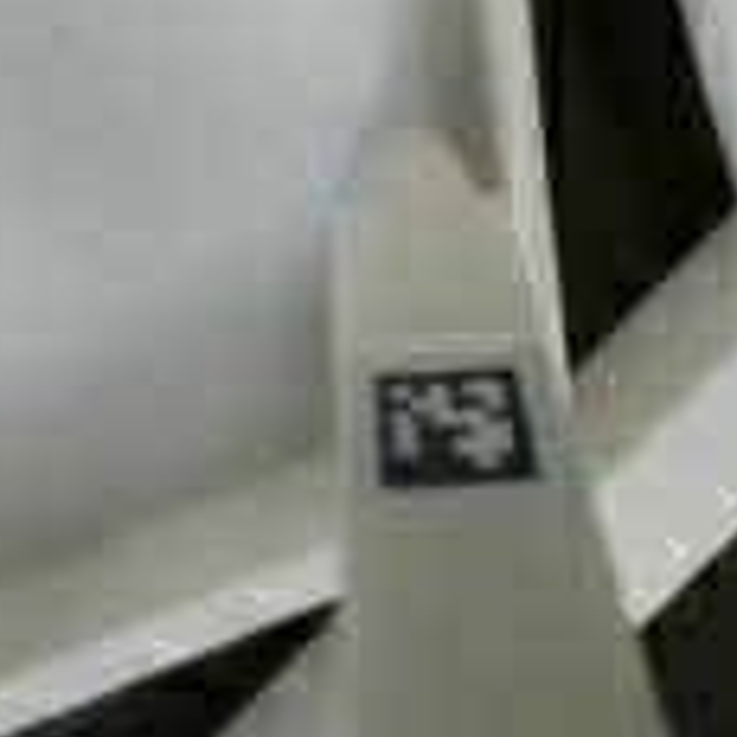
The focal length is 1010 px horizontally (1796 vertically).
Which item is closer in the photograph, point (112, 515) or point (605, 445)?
point (605, 445)

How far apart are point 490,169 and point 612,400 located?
3.7 cm

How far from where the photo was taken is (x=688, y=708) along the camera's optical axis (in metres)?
0.239

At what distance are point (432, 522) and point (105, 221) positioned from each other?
10.8 centimetres

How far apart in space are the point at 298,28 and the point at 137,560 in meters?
0.071

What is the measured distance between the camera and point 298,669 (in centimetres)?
22.6

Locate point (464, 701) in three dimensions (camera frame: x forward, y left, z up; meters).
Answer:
(0.099, -0.009, -0.019)

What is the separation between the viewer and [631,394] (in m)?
0.202

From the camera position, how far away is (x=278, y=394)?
21.5 cm

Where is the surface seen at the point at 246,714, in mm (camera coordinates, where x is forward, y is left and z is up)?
(231, 27, -44)

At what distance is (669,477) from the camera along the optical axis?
193 mm

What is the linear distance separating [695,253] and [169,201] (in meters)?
0.109

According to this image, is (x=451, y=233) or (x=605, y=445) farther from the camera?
(x=605, y=445)

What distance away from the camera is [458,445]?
129 mm

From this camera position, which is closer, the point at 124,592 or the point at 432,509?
the point at 432,509

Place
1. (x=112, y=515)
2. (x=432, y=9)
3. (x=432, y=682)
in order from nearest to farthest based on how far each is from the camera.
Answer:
(x=432, y=682) → (x=432, y=9) → (x=112, y=515)

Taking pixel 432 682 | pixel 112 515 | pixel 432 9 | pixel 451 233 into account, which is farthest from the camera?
pixel 112 515

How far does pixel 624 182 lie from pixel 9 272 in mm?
126

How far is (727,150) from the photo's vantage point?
0.663ft

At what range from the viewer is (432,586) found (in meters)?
0.111

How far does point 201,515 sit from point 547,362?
0.099 m

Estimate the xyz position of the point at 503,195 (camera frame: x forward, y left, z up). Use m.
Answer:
(0.179, -0.024, 0.017)

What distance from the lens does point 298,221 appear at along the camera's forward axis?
20.6 centimetres
